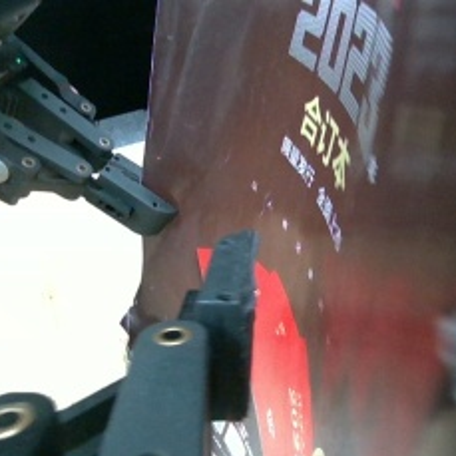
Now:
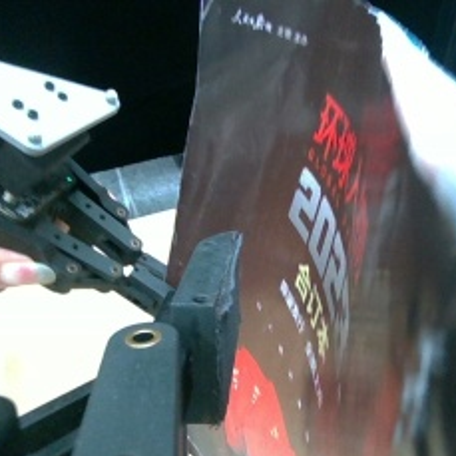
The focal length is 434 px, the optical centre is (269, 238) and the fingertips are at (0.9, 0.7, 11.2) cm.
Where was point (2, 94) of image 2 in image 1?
out of view
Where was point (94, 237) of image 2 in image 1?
[55, 134]
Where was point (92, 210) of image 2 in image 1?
[50, 101]
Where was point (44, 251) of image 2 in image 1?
out of view
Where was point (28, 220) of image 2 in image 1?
out of view
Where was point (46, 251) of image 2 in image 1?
out of view
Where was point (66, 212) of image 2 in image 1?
[18, 101]
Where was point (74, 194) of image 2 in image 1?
[26, 81]
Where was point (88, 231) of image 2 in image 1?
[47, 126]
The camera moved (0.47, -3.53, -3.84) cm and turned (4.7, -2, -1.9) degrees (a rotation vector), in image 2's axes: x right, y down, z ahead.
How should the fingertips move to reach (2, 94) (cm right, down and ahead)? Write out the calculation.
In image 1: out of view, so can't triangulate
Depth by eye ≈ 18.0 cm
Right of the camera = (x - centre x) × depth / focal length = (2 - 269) × 18.0 / 434 = -11.1 cm
Down from the camera = (y - centre y) × depth / focal length = (94 - 238) × 18.0 / 434 = -6.0 cm
Offset = (right, down, depth) - fingertips = (-11.1, -6.0, 18.0) - (0.9, 0.7, 11.2) = (-12.0, -6.7, 6.8) cm
Between the fingers? no
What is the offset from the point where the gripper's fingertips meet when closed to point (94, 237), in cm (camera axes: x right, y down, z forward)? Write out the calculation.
In image 1: (55, 134)
Lens distortion: small
Without the rotation = (55, 134) rotated by (-4.7, 2, 1.9) degrees = (80, 166)
Shift in y = 166 - 237 = -71 px
Pixels from centre = 166 - 238 = -72 px
Depth = (focal length × move down - pixels from centre × move ahead) / shift = (434 × (-3.53) - (-72) × (-3.84)) / (-71) = (-1532.02 - 276.48) / (-71) = -1808.5 / (-71) = 25.5 cm
Right of the camera = (x - centre x) × depth / focal length = (94 - 269) × 25.5 / 434 = -10.3 cm
Down from the camera = (y - centre y) × depth / focal length = (237 - 238) × 25.5 / 434 = -0.1 cm
Offset = (right, down, depth) - fingertips = (-10.3, -0.1, 25.5) - (0.9, 0.7, 11.2) = (-11.2, -0.8, 14.3) cm
Between the fingers? no
